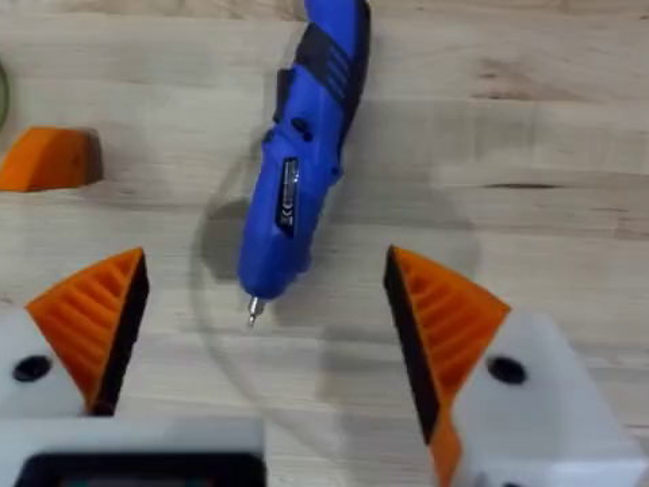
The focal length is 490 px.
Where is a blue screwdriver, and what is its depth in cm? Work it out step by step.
Location: (321, 85)
Edges: (263, 153), (341, 170)
Size in the image = √((341 - 263)² + (170 - 153)²) = 80 px
Real size ≈ 5.2 cm
Depth = focal length × real size / size in the image = 490 × 5.2 / 80 = 31.9 cm
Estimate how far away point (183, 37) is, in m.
0.34
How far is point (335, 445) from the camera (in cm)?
38.0
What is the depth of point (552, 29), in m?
0.33
